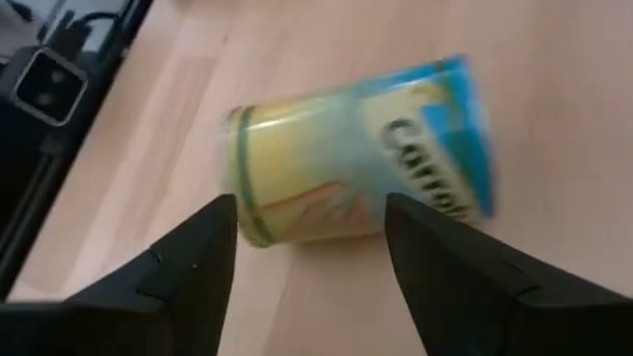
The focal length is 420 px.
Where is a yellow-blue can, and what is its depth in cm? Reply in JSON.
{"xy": [362, 159], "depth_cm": 15.1}
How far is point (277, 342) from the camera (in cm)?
19.6
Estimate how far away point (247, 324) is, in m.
0.205
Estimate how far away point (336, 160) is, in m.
0.153
